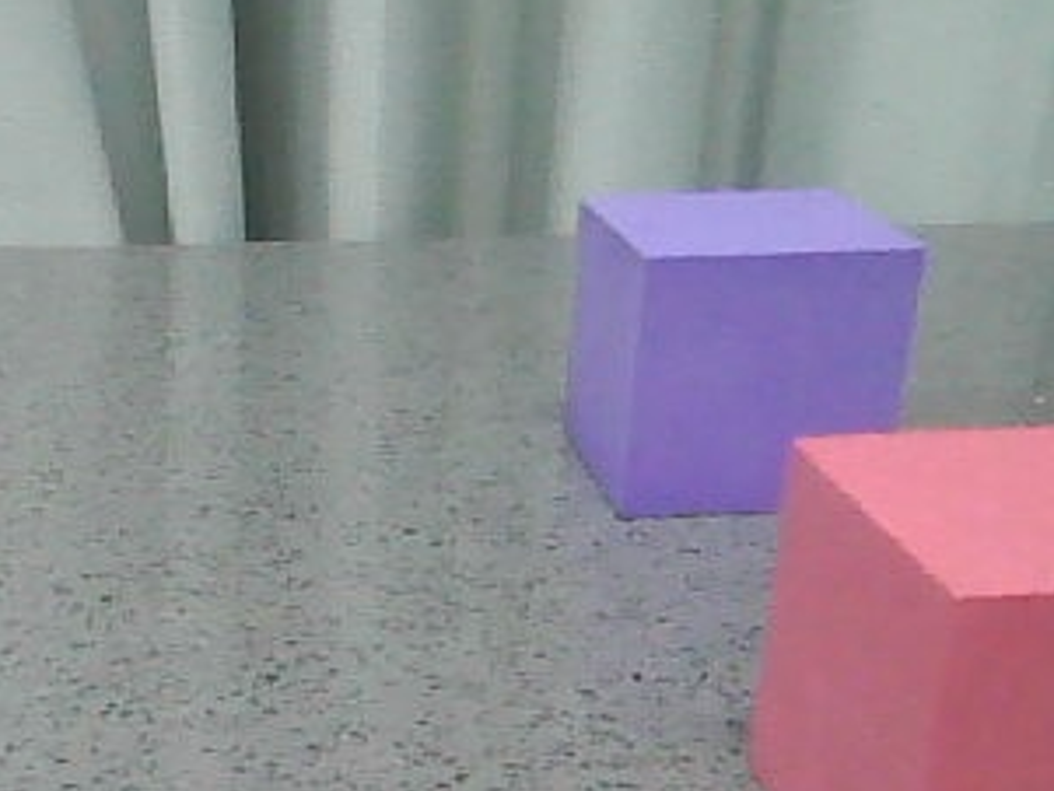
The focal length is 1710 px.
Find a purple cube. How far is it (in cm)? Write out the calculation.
Location: (744, 313)
Edge pixels: (572, 353), (908, 353)
Apparent span = 908 − 572 = 336 px
True span ≈ 7.8 cm
Depth = focal length × true span ÷ apparent span = 1710 × 7.8 ÷ 336 = 39.7 cm
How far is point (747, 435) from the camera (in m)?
0.380
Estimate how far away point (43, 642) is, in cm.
33.7
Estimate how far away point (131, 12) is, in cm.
61.8
